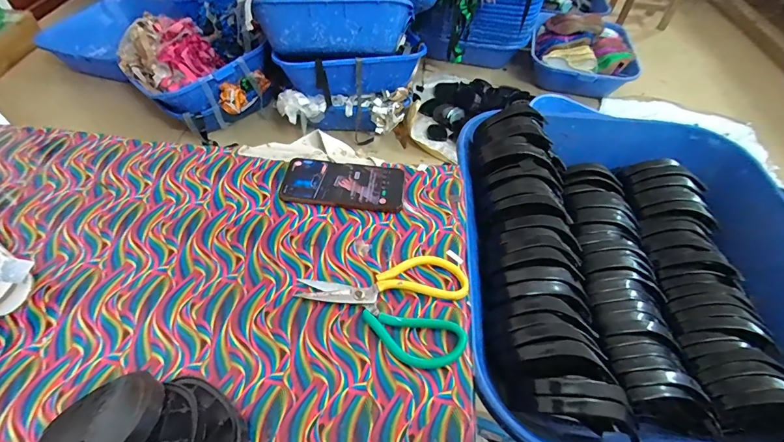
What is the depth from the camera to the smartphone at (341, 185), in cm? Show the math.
Opposite edges: (282, 179), (403, 192)
Actual size parallel to the image plane: about 16.5 cm
Size in the image = sqrt((403 - 282)^2 + (192 - 179)^2) = 122 px
Focal length: about 380 px
Distance = focal length * actual size / size in the image = 380 * 16.5 / 122 = 51.4 cm
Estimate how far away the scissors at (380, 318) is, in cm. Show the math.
Opposite edges: (296, 295), (466, 295)
Actual size parallel to the image plane: about 18.7 cm
Size in the image = 466 - 296 = 170 px
Distance = focal length * actual size / size in the image = 380 * 18.7 / 170 = 41.8 cm
